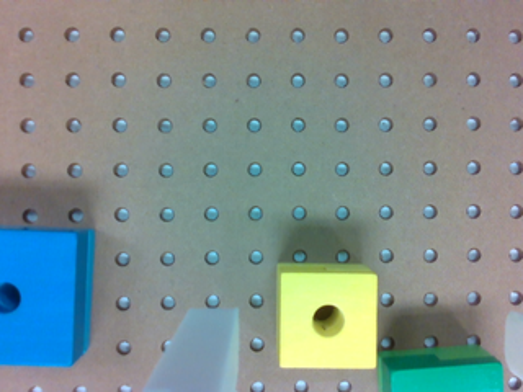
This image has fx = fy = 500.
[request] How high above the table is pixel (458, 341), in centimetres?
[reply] approx. 0.0cm
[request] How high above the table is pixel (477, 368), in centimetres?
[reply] approx. 2.8cm
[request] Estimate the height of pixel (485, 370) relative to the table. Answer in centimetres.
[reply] approx. 2.8cm
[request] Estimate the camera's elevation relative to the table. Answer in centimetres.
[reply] approx. 28.0cm
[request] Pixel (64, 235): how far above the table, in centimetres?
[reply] approx. 2.9cm
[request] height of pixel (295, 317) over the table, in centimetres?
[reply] approx. 3.0cm
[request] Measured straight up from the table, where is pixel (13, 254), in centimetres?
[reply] approx. 2.9cm
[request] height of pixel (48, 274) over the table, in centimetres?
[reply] approx. 2.9cm
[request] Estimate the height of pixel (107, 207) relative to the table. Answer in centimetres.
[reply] approx. 0.0cm
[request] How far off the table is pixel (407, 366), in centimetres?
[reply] approx. 2.2cm
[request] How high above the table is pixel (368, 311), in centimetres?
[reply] approx. 3.0cm
